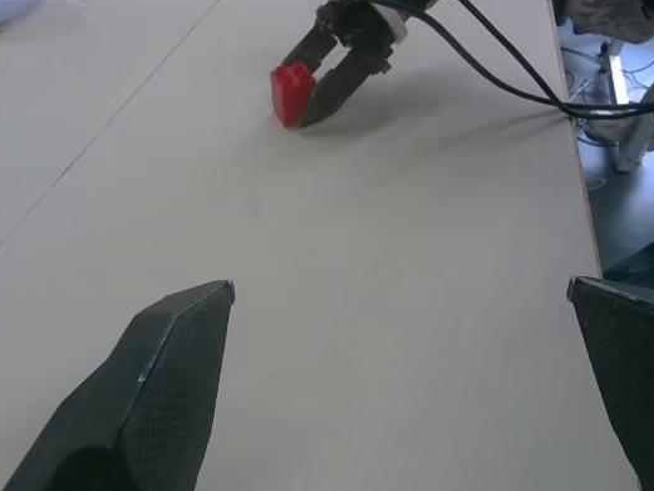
Check whether the spot at 160,325 lies at a greater depth than the spot at 43,202. Return a boolean.
False
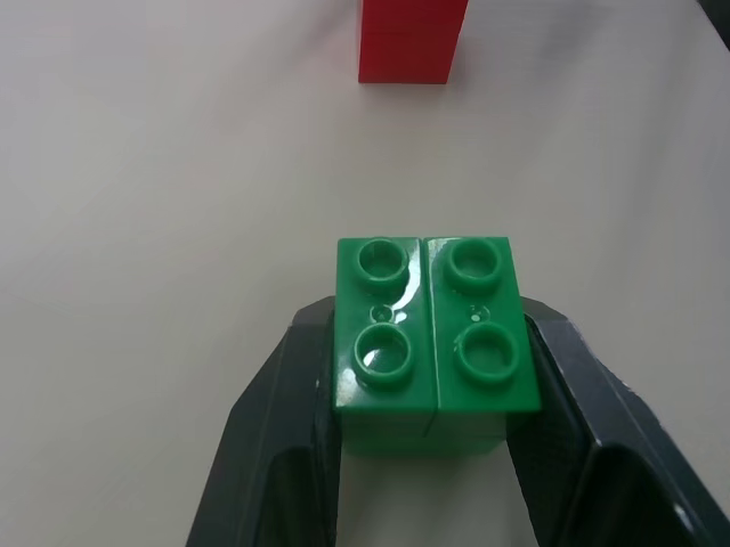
Check whether the spot at 331,393 lies at a greater depth than the spot at 367,127. Return a boolean.
False
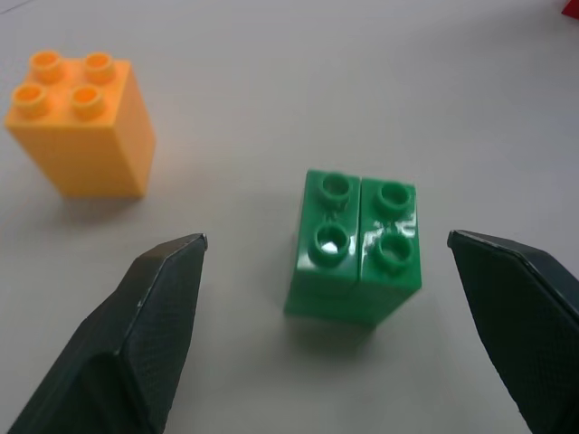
Check whether the spot at 298,330 lies at a greater depth than the spot at 390,267. Return a boolean.
True
